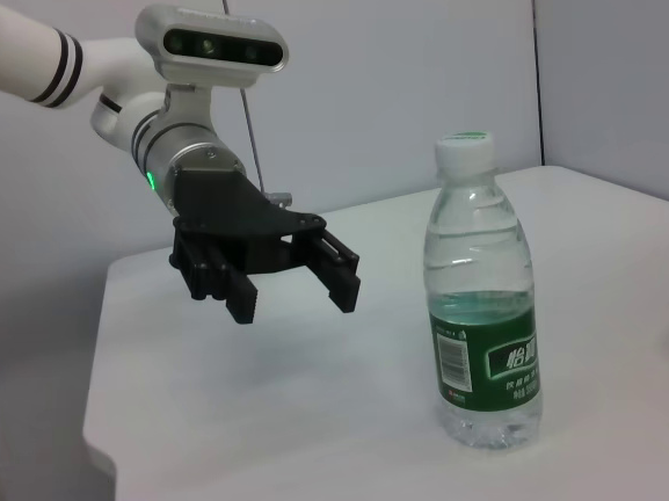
I'm curious how long the bottle at (479,281) is. Use centimetres. Digits only. 18.0
To grasp the bottle at (479,281), what opening width is needed, in centimetres? Digits only. 5.8
